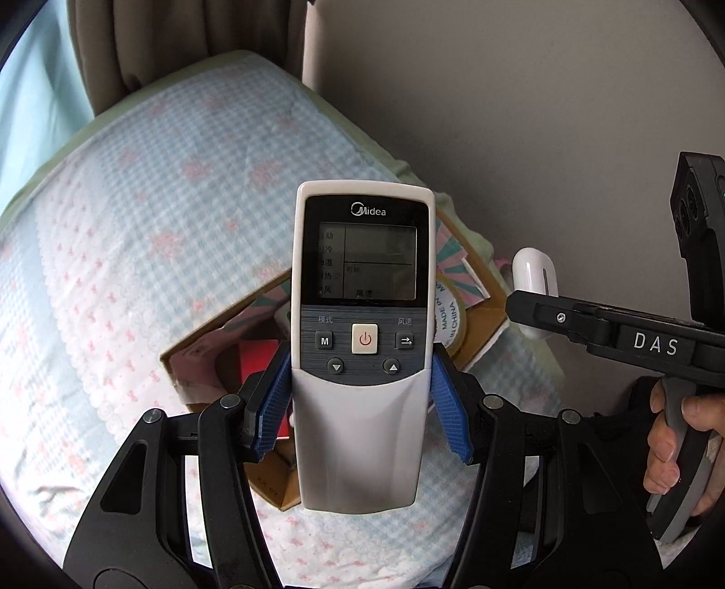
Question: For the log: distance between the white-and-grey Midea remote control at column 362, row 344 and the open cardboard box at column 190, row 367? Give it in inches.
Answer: Approximately 8.2 in.

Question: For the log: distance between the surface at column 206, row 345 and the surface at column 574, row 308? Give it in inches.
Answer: Approximately 11.2 in.

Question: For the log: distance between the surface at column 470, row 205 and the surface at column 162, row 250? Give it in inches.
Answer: Approximately 23.0 in.

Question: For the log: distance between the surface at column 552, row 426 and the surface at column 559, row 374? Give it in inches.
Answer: Approximately 18.8 in.

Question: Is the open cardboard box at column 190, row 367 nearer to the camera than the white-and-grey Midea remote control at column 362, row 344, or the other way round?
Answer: The white-and-grey Midea remote control.

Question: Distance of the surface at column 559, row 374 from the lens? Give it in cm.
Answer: Approximately 40.5 cm.

